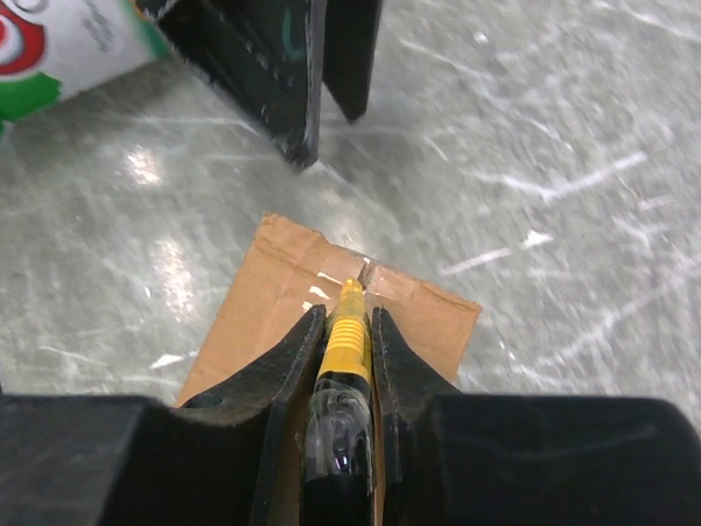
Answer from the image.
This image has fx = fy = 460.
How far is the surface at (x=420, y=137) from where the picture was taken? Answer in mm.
372 millimeters
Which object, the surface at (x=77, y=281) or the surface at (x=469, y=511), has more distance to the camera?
the surface at (x=77, y=281)
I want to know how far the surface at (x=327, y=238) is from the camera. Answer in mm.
359 millimeters
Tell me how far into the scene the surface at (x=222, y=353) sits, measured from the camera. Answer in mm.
210 millimeters
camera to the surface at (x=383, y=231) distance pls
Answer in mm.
362 millimeters
